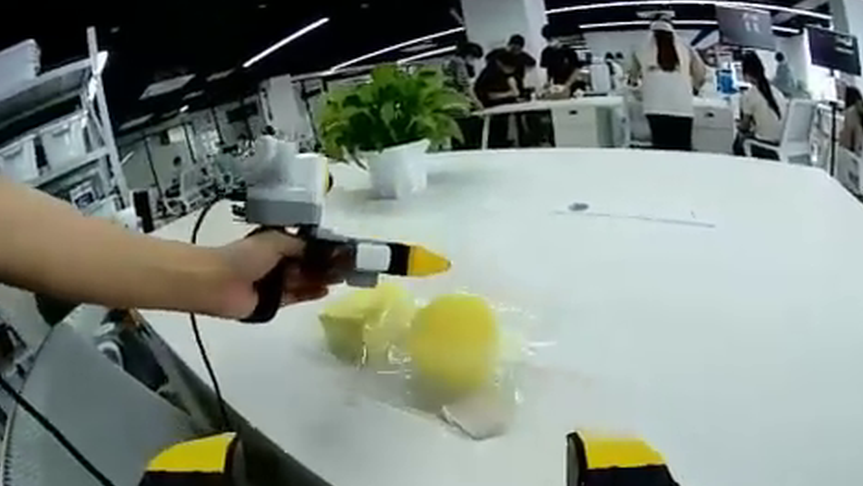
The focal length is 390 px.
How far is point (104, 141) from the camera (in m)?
1.703
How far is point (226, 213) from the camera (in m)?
1.329
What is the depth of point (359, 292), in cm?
42.7
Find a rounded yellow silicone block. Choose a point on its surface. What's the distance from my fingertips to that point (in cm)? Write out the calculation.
Where the fingertips would meet: pixel (437, 427), depth: about 12.8 cm
Rounded yellow silicone block: pixel (453, 344), depth: about 30.6 cm
Ahead = object depth - fingertip depth = 30.6 - 12.8 = 17.8 cm
Right of the fingertips: about 2.7 cm
Down from the fingertips: about 0.5 cm
Distance = sqrt(ahead^2 + right^2 + down^2) = sqrt(17.8^2 + 2.7^2 + 0.5^2) = 18.0 cm
